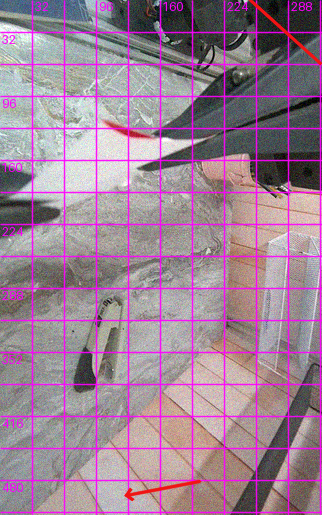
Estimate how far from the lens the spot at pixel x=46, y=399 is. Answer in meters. 0.467 metres
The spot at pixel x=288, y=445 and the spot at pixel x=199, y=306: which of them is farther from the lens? the spot at pixel x=199, y=306
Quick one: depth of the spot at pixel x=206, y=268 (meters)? 0.670 metres
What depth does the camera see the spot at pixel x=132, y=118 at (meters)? 0.391 metres
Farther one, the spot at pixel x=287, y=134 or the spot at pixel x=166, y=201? the spot at pixel x=166, y=201
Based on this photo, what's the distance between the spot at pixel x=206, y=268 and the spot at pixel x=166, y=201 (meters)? 0.238 metres
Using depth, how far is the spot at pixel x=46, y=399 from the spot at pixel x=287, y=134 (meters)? 0.499 metres
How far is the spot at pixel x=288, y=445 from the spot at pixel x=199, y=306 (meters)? 0.301 metres
